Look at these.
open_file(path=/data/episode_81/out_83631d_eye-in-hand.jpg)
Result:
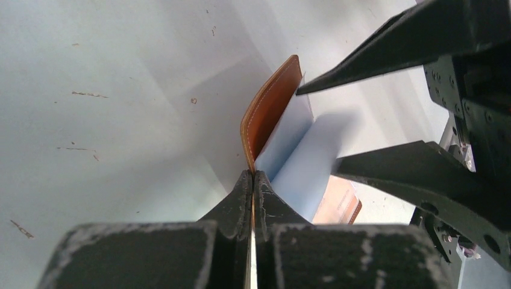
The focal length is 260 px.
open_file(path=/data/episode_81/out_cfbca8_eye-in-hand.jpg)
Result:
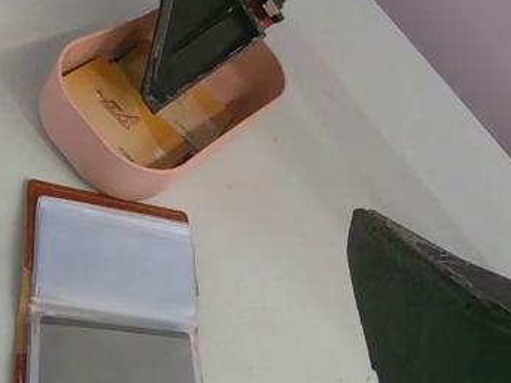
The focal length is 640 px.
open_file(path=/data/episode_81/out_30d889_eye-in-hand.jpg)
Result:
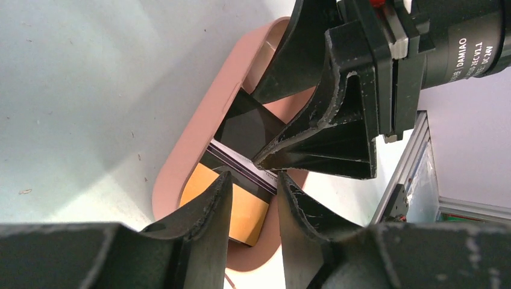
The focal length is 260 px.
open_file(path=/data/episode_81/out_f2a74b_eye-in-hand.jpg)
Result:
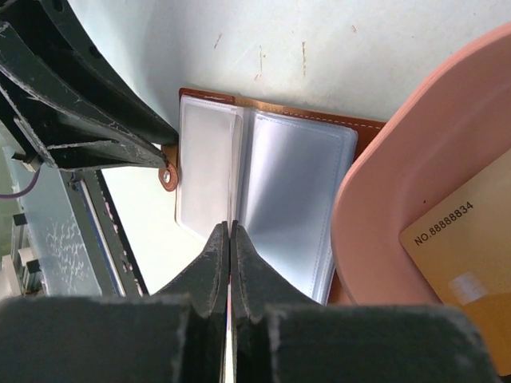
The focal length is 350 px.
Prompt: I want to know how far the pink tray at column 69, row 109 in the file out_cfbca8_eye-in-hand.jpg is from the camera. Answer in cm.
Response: 35.3

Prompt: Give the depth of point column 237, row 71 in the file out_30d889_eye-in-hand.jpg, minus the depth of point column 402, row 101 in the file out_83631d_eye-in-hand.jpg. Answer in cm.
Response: -18.9

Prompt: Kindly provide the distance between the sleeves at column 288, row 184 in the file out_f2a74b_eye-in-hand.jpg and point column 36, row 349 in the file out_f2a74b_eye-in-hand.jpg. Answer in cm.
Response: 14.9

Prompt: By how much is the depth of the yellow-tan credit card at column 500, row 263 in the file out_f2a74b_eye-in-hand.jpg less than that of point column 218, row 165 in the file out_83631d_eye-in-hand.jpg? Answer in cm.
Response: 5.6

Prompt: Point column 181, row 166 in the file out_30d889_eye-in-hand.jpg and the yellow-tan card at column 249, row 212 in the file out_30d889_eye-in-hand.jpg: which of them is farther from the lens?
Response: yellow-tan card at column 249, row 212 in the file out_30d889_eye-in-hand.jpg

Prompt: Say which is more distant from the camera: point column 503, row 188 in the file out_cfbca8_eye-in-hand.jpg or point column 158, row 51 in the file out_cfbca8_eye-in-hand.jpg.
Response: point column 503, row 188 in the file out_cfbca8_eye-in-hand.jpg

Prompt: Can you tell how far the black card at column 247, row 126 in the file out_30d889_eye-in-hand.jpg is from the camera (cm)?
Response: 20.9

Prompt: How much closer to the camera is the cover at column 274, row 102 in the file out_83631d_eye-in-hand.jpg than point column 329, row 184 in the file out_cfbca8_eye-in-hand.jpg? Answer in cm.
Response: 36.3

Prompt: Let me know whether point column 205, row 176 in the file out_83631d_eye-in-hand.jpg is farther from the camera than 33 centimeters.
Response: no

